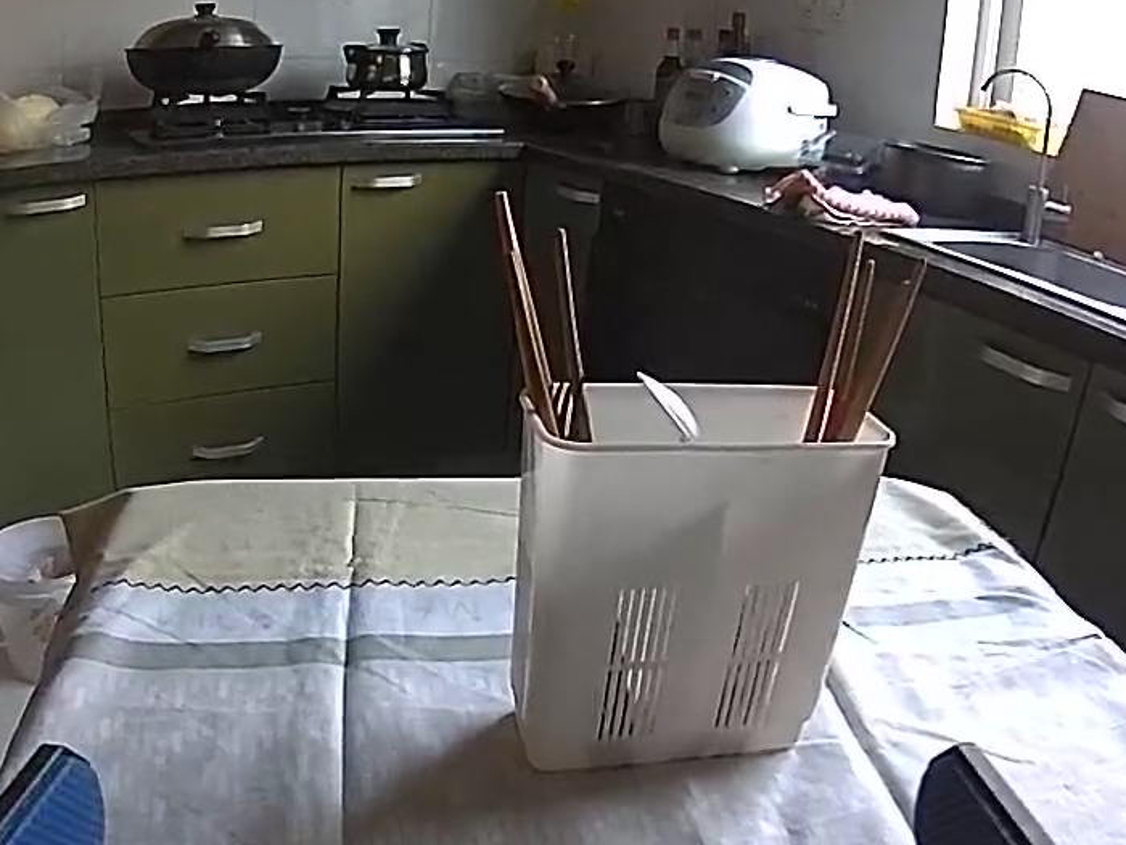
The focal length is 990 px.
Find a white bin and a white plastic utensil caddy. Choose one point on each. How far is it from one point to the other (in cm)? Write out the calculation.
White bin: pixel (28, 572), depth: about 157.1 cm
White plastic utensil caddy: pixel (679, 580), depth: about 38.2 cm
Difference in the image plane: about 90.1 cm
Depth difference = 157.1 - 38.2 = 118.9 cm
Distance = sqrt(difference in the image plane^2 + depth difference^2) = sqrt(90.1^2 + 118.9^2) = 149.2 cm
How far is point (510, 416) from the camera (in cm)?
223.8
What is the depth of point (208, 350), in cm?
183.0
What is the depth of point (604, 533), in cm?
36.7
